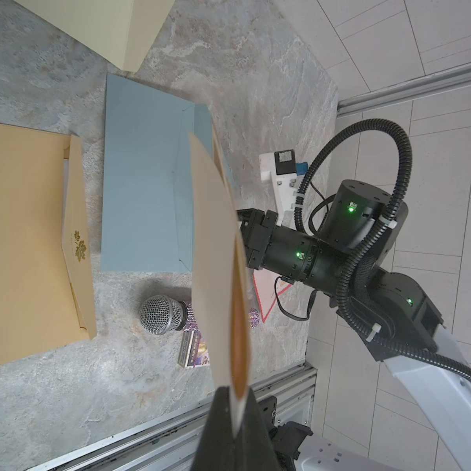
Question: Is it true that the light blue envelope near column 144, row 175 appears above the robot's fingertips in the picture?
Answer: yes

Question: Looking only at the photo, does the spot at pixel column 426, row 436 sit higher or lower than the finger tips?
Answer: lower

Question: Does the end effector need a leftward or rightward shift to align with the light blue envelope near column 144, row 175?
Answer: left

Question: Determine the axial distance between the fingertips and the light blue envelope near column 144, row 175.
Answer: 29.0 centimeters

